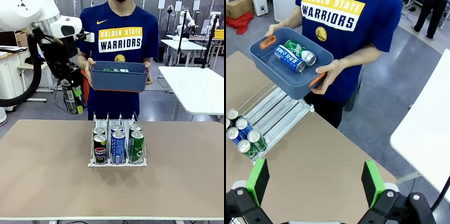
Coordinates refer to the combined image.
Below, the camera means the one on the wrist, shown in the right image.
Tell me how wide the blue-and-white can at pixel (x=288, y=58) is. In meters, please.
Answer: 0.049 m.
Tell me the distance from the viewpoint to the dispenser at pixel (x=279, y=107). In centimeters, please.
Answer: 85.7 cm.
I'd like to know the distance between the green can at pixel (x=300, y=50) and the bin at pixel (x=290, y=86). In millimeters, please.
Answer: 193 mm.
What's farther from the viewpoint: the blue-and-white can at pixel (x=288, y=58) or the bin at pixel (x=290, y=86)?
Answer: The blue-and-white can.
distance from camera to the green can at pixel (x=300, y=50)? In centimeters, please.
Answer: 64.0 cm.
